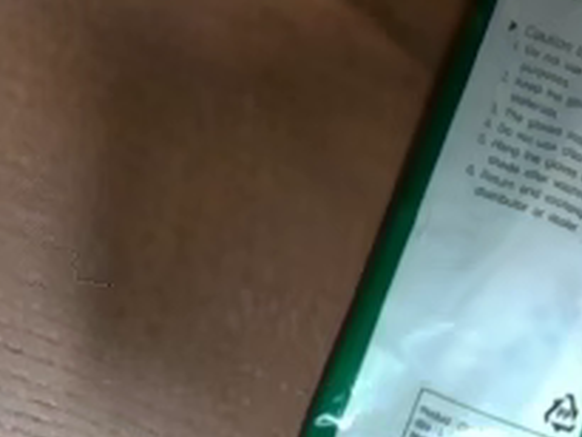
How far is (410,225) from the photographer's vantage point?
195 mm

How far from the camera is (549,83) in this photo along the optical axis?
0.637ft

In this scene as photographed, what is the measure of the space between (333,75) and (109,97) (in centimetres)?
4.8

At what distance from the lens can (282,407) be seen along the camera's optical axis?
19.9 centimetres

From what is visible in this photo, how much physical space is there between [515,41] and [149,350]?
0.332ft

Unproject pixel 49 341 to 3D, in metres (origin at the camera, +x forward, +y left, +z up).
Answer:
(0.193, 0.051, -0.026)

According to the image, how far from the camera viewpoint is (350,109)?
0.665 feet

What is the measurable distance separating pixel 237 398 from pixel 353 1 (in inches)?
3.54

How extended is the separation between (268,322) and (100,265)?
38 millimetres

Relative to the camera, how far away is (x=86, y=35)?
196 millimetres

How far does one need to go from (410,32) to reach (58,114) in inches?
3.07

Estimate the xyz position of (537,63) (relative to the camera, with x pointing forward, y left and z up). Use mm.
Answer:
(194, -52, 32)

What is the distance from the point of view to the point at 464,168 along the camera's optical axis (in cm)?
19.4

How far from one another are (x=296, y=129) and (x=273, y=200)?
0.016 metres

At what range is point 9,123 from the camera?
0.635 ft

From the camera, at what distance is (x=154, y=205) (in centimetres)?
19.7

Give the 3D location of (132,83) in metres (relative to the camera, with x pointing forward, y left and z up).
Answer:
(0.197, 0.034, 0.028)

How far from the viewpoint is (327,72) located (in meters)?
0.202
